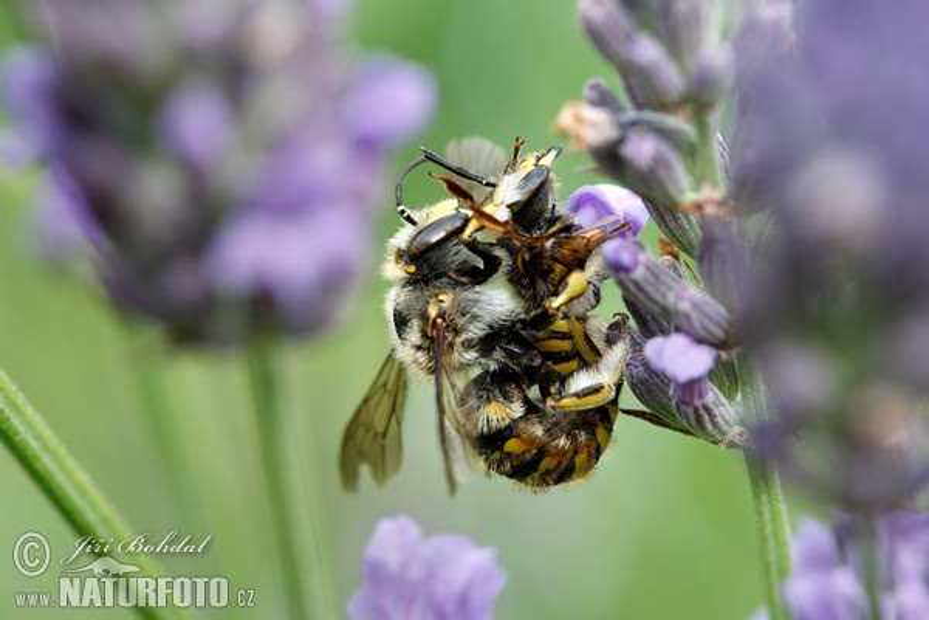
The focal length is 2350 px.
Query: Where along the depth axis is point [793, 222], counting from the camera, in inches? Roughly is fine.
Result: 3
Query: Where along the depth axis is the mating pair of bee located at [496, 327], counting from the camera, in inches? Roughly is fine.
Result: 4
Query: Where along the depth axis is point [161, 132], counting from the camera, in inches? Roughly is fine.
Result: 3
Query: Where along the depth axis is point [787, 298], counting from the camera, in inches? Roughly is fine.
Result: 3
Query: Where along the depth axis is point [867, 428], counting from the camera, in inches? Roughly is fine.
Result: 3
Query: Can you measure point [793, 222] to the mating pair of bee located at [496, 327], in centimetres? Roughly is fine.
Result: 4
